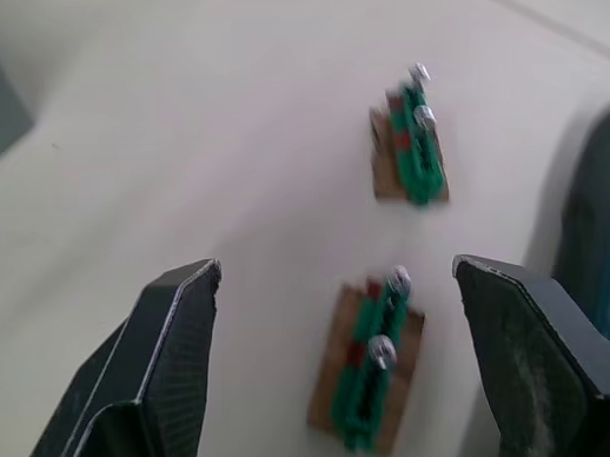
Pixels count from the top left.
Operator: How far back from the lens is the point at (x=602, y=401)? No need to be exact.
Robot: 6 cm.
Operator: How far back from the lens is the point at (x=324, y=376)? No need to be exact.
Robot: 13 cm.
Operator: How far back from the lens is the point at (x=151, y=424)? No need to be exact.
Robot: 6 cm.
Operator: How far back from the lens is the point at (x=472, y=293)? No need to be exact.
Robot: 10 cm.
Operator: How far back from the lens is the point at (x=535, y=455)? No need to be exact.
Robot: 7 cm.
Operator: How far back from the lens is the point at (x=128, y=421)? No need to be exact.
Robot: 6 cm.
Operator: Estimate the distance from the camera to the point at (x=432, y=140). No need to be exact.
Robot: Close to 17 cm.
